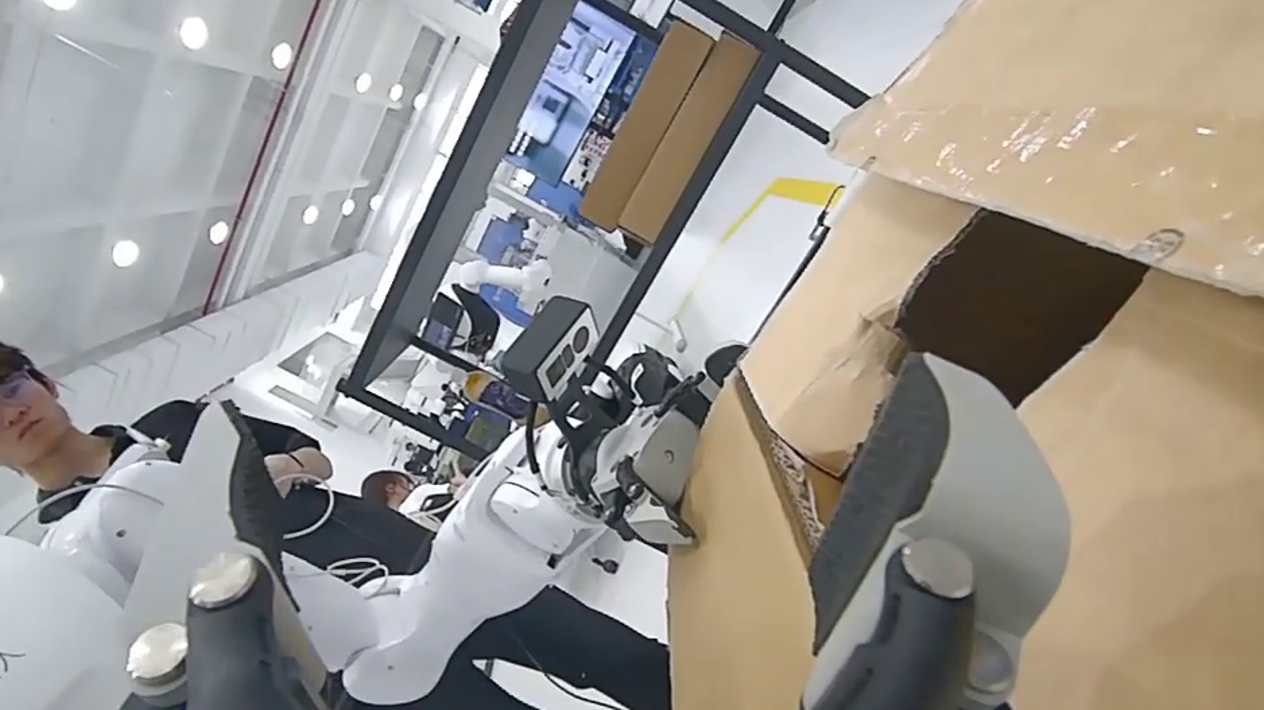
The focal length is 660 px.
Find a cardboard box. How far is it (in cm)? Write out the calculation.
Location: (683, 50)
Edge pixels: (592, 223), (695, 29)
Apparent size = √((695 − 592)² + (223 − 29)²) = 220 px
Physical size ≈ 31.6 cm
Depth = focal length × physical size / apparent size = 660 × 31.6 / 220 = 94.8 cm
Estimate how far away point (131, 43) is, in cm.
378.9
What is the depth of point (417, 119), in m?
5.898
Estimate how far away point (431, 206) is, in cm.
96.4
